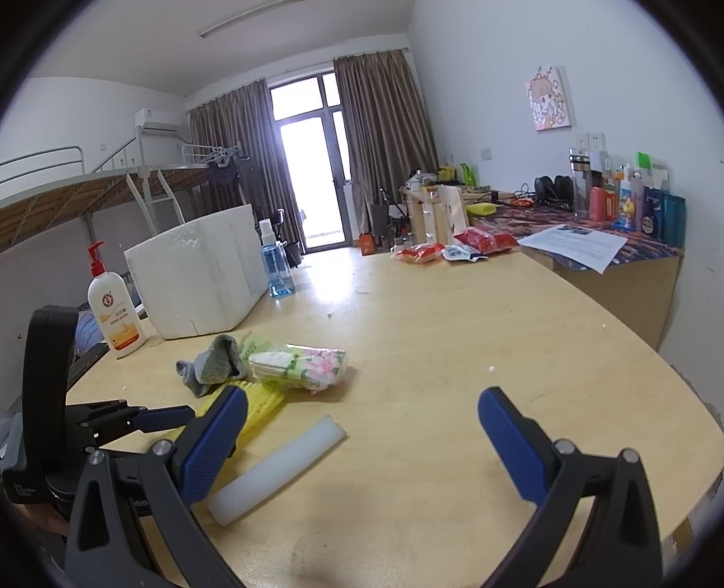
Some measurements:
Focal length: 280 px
the surface at (151, 185) camera depth (m) = 1.73
the surface at (498, 405) z-depth (m) = 0.09
the surface at (253, 136) camera depth (m) = 3.05
the surface at (356, 150) camera range (m) = 3.14
camera depth of the surface at (449, 137) (m) = 2.39
depth of the surface at (473, 356) (m) = 0.23
